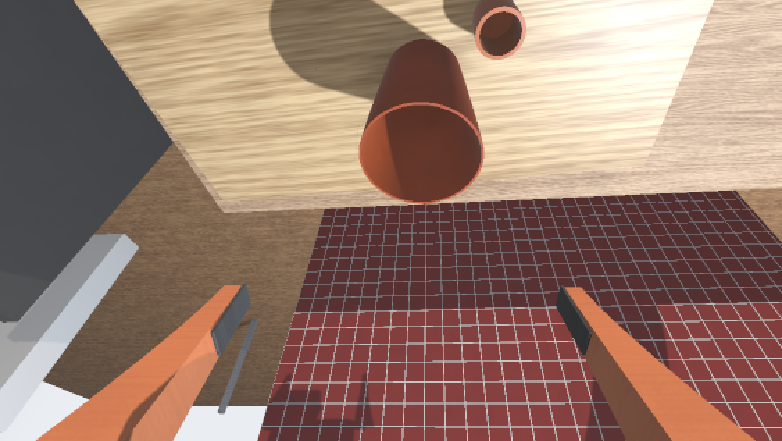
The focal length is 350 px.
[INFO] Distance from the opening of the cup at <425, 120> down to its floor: 5.2 inches
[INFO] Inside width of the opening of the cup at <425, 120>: 3.6 inches
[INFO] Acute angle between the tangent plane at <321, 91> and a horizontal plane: 0°
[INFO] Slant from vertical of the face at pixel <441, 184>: 3°
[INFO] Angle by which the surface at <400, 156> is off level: 86°
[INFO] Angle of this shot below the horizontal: 42°
